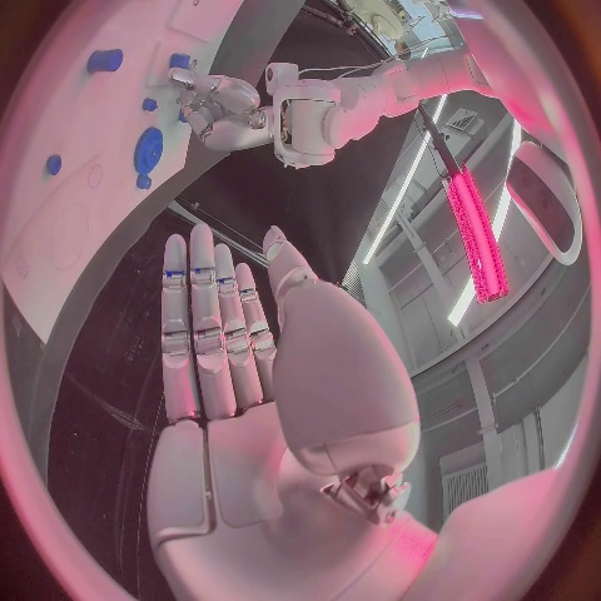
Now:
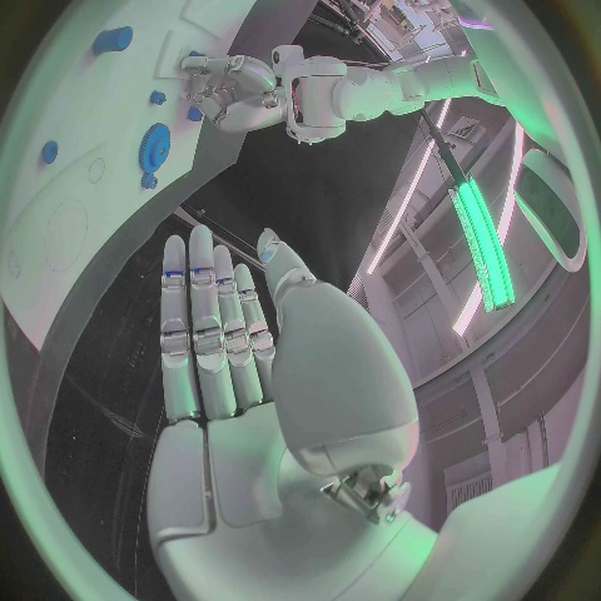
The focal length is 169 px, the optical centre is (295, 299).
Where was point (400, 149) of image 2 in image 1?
[395, 140]
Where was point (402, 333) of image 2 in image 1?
[398, 323]
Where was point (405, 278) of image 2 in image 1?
[401, 268]
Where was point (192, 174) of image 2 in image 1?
[184, 171]
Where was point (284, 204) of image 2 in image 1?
[279, 195]
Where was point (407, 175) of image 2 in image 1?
[404, 166]
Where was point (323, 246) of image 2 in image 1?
[318, 236]
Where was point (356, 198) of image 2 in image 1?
[350, 188]
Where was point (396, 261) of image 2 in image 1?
[392, 251]
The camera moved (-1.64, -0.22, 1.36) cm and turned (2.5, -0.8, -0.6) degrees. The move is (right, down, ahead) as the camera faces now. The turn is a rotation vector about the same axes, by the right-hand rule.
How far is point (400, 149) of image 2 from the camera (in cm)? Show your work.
Same point in image 1: (395, 140)
Lens distortion: too large to triangulate
Estimated depth ≈ 104.6 cm
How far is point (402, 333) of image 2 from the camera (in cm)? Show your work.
Same point in image 1: (398, 323)
Lens distortion: too large to triangulate
Estimated depth ≈ 233.2 cm
